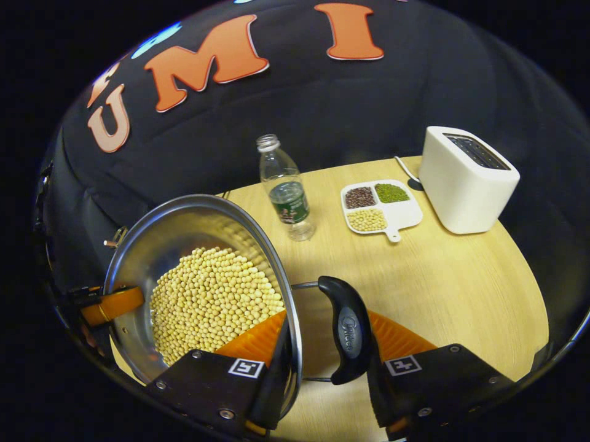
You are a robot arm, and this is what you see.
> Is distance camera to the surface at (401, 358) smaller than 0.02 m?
no
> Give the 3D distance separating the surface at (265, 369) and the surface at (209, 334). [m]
~0.133 m
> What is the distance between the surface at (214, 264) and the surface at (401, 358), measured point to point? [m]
~0.197 m
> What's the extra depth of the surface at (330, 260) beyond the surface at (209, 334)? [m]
~0.152 m
